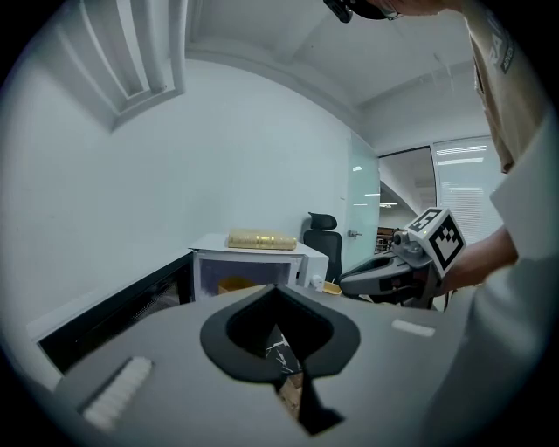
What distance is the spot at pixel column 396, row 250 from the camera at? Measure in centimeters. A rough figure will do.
17 cm or so.

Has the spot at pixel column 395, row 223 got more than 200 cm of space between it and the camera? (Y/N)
Y

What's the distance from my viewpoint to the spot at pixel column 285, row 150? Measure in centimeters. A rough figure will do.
Maybe 109 cm.

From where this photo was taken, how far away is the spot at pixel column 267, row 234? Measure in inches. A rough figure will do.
Estimated at 17 in.

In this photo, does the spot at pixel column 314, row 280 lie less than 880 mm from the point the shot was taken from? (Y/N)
Y

